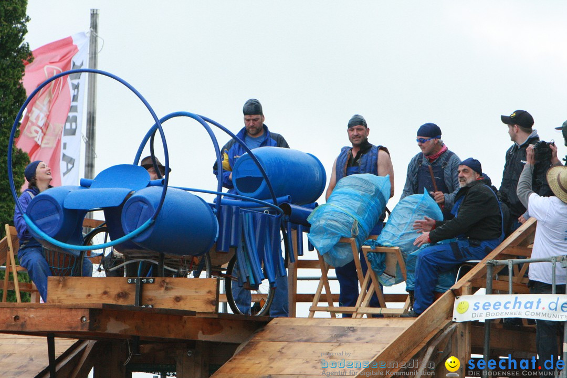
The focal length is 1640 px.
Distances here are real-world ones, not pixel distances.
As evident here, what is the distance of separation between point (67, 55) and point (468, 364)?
19.2 metres

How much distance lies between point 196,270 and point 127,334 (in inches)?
47.9

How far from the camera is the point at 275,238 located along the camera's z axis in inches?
570

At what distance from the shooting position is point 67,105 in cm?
3017

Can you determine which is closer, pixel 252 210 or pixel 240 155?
pixel 252 210

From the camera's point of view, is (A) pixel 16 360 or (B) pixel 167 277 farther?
(A) pixel 16 360

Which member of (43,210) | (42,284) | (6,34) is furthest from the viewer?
(6,34)

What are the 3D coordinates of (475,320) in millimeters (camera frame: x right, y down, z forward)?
(1516, 1036, 12937)

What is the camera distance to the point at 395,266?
15.7 m

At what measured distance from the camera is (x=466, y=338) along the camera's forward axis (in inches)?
516

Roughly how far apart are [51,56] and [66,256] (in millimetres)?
17691

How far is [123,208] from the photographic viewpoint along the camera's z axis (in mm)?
12242

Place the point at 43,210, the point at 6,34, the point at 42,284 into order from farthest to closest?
the point at 6,34 → the point at 42,284 → the point at 43,210

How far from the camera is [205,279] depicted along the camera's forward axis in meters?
12.5

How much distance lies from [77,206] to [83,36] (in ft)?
64.1

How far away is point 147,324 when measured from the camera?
12.9 meters

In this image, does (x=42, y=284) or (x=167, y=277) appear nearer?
(x=167, y=277)

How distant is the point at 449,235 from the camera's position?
14.6 meters

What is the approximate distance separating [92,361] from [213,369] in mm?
1243

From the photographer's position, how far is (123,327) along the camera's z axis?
12312 millimetres

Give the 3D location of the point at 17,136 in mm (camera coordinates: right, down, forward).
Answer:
(-4972, -986, 30703)

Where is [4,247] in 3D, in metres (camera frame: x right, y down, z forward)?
(-3.15, 0.65, 18.53)

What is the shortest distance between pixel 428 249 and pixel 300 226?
1.84m
